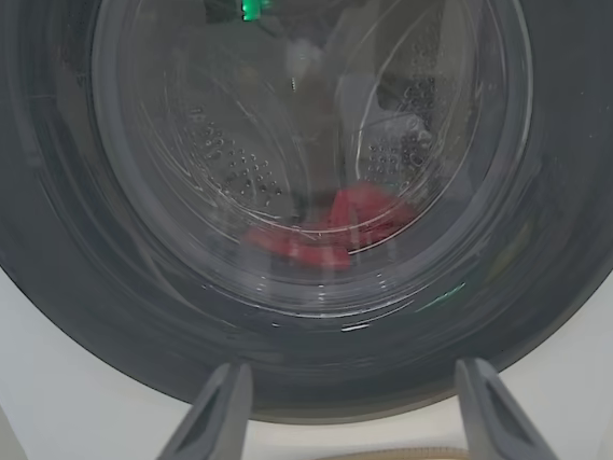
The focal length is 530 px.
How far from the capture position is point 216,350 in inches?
14.92

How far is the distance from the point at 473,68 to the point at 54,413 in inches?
16.35

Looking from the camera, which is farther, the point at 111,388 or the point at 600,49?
the point at 111,388

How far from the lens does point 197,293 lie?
15.14 inches

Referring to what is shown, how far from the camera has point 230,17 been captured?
0.359 meters

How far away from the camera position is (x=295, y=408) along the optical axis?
0.391 meters

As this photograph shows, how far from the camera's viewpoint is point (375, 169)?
0.436m

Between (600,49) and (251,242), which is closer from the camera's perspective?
(600,49)

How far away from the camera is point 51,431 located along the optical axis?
1.428 feet

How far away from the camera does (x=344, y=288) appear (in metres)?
0.417

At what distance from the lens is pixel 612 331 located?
1.385ft

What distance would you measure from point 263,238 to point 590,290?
256 mm

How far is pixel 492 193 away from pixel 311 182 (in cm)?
14.5

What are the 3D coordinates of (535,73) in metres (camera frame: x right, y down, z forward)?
(0.144, -0.098, 0.334)

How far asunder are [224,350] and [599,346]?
312mm

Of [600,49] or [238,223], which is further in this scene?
[238,223]

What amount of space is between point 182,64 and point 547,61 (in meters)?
0.234

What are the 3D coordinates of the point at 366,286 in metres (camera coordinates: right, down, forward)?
(0.047, 0.046, 0.415)

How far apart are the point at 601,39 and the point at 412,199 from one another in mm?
178

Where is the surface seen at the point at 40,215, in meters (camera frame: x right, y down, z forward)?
(-0.163, -0.007, 0.336)

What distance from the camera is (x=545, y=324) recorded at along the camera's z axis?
0.370 metres
